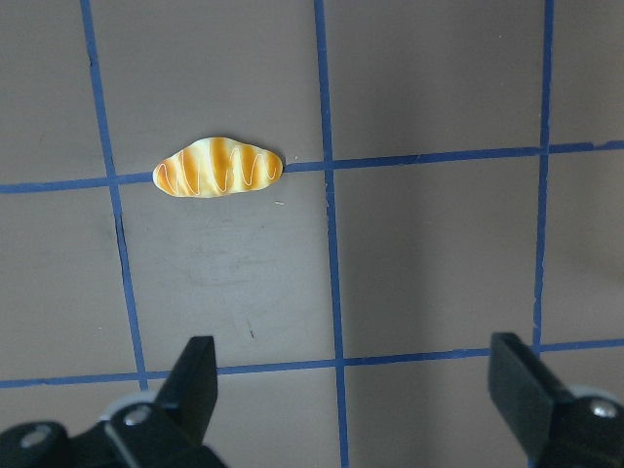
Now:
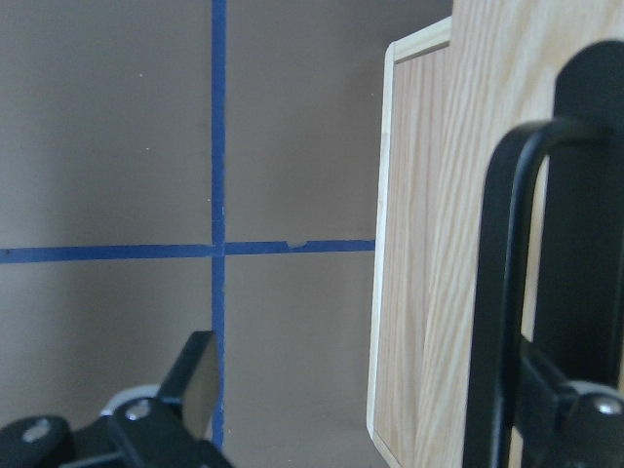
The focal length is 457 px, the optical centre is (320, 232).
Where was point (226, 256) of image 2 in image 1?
[549, 155]
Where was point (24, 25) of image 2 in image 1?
[435, 15]
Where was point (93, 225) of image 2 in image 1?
[467, 137]
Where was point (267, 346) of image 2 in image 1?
[575, 220]
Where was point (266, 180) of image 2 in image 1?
[579, 98]
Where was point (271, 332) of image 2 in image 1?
[579, 210]
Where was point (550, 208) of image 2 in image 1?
out of view
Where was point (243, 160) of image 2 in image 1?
[563, 85]
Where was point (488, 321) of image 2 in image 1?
moved
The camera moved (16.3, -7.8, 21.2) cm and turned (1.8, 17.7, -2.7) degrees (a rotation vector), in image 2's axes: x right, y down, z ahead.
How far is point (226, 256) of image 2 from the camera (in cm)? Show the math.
Match in image 1: (549, 155)
Lens distortion: small
With the camera's turn undone = (549, 155) rotated by (-1.8, -17.7, 2.7) degrees = (394, 183)
Shift in x = 394 − 226 = 168 px
Pixels from centre = 394 − 320 = 74 px
Depth = (focal length × move right − pixels from centre × move ahead) / shift = (457 × 16.3 − 74 × 21.2) / 168 = (7449.1 − 1568.8) / 168 = 5880.3 / 168 = 35.0 cm
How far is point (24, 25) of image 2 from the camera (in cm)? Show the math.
Match in image 1: (435, 15)
Lens distortion: small
With the camera's turn undone = (435, 15) rotated by (-1.8, -17.7, 2.7) degrees = (300, 41)
Shift in x = 300 − 24 = 276 px
Pixels from centre = 300 − 320 = -20 px
Depth = (focal length × move right − pixels from centre × move ahead) / shift = (457 × 16.3 − (-20) × 21.2) / 276 = (7449.1 − (-424)) / 276 = 7873.1 / 276 = 28.5 cm
